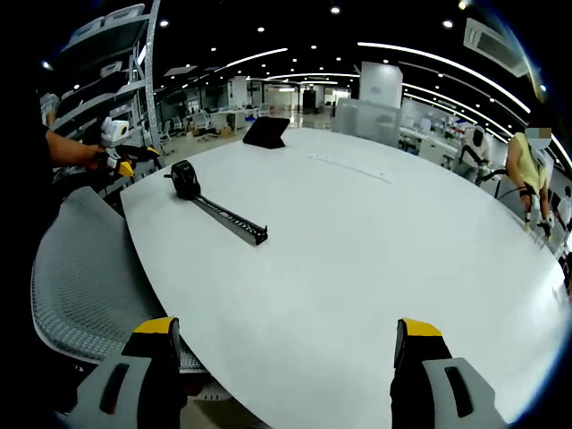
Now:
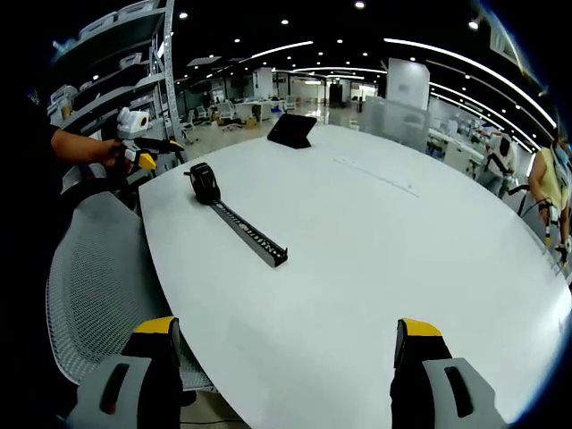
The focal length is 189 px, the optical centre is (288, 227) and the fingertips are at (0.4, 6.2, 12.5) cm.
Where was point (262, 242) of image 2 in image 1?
[242, 225]
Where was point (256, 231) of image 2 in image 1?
[237, 217]
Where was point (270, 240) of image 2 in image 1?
[250, 222]
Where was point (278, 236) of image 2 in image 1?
[258, 220]
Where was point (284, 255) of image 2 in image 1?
[264, 234]
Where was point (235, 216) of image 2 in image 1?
[215, 206]
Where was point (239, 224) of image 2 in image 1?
[220, 213]
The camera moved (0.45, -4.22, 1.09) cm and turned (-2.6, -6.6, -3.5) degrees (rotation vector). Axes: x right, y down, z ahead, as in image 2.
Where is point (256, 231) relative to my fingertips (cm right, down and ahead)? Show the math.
In image 1: (237, 217)
Lens distortion: small
Without the rotation = (237, 217) rotated by (2.6, 6.6, 3.5) degrees = (261, 206)
Shift in y = 206 - 231 = -25 px
Pixels from centre = 206 - 227 = -21 px
Depth = (focal length · move down - pixels from centre · move ahead) / shift = (189 · (-4.22) - (-21) · 1.09) / (-25) = (-797.58 - (-22.89)) / (-25) = -774.69 / (-25) = 31.0 cm
Right of the camera ≈ -5.1 cm
Down from the camera ≈ 0.7 cm
From the fingertips = (right, down, depth) - fingertips = (-5.1, 0.7, 31.0) - (0.4, 6.2, 12.5) = (-5.5, -5.5, 18.5) cm
Between the fingers? no
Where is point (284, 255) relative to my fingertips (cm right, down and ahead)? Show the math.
In image 1: (264, 234)
Lens distortion: small
Without the rotation = (264, 234) rotated by (2.6, 6.6, 3.5) degrees = (286, 225)
Shift in y = 225 - 255 = -30 px
Pixels from centre = 225 - 227 = -2 px
Depth = (focal length · move down - pixels from centre · move ahead) / shift = (189 · (-4.22) - (-2) · 1.09) / (-30) = (-797.58 - (-2.18)) / (-30) = -795.4 / (-30) = 26.5 cm
Right of the camera = (x - centre x) · depth / focal length = (284 - 288) · 26.5 / 189 = -0.6 cm
Down from the camera = (y - centre y) · depth / focal length = (255 - 227) · 26.5 / 189 = 3.9 cm
From the fingertips = (right, down, depth) - fingertips = (-0.6, 3.9, 26.5) - (0.4, 6.2, 12.5) = (-1.0, -2.3, 14.0) cm
Between the fingers? no
